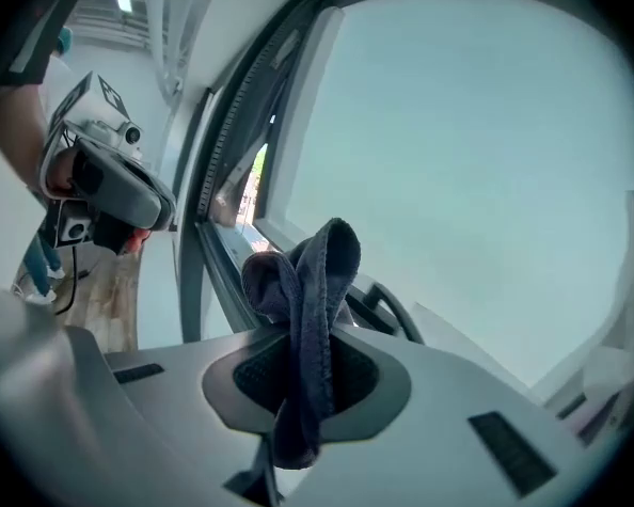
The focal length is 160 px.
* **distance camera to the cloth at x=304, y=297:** 9 centimetres.
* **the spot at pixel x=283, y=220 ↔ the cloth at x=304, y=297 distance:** 38 centimetres.
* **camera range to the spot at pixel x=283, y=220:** 44 centimetres.
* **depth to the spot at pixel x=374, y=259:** 28 centimetres.
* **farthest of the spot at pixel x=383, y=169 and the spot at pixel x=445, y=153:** The spot at pixel x=383, y=169.
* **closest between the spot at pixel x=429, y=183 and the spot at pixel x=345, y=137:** The spot at pixel x=429, y=183.
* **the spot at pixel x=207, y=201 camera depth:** 35 centimetres.
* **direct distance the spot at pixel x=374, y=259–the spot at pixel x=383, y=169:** 16 centimetres.
